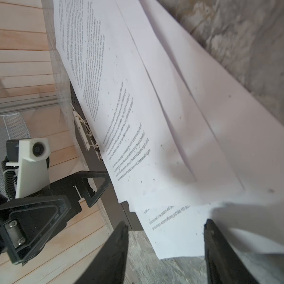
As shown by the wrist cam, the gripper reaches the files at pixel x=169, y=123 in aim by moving up.
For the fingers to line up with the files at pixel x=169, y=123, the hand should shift 4 mm right.
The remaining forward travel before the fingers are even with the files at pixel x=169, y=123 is 31 mm.
